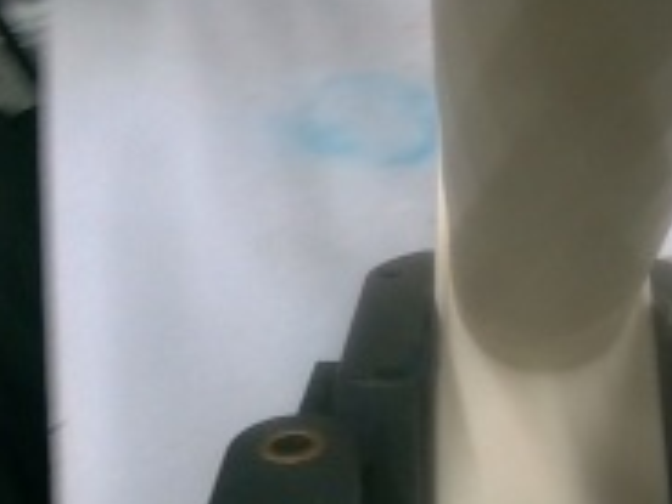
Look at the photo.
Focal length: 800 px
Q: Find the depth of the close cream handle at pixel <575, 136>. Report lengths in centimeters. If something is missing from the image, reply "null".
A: about 6.7 cm
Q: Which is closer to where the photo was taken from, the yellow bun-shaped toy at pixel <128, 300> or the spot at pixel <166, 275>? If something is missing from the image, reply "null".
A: null
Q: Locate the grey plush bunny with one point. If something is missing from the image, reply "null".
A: null
